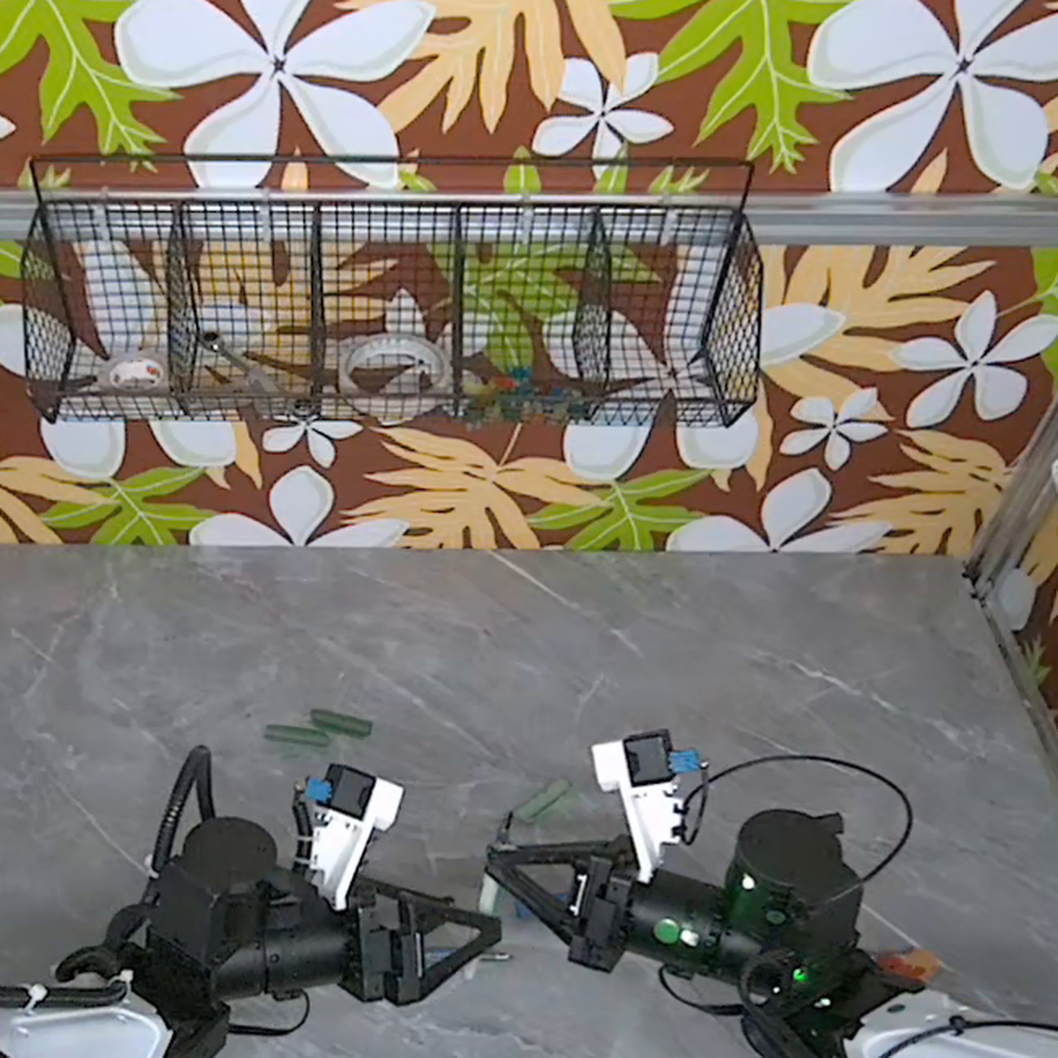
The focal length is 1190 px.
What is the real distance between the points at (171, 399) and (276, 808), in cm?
34.0
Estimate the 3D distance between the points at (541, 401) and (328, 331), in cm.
19.6
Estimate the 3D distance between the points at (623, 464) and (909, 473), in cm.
28.3
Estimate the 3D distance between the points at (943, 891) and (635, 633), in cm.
36.0
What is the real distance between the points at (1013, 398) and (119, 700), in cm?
88.4
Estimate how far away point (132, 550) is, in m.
1.25
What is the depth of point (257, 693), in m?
1.13
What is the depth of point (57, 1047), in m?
0.56
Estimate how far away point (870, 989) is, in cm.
67.6
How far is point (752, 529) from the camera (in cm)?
124.3
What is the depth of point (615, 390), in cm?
111.3
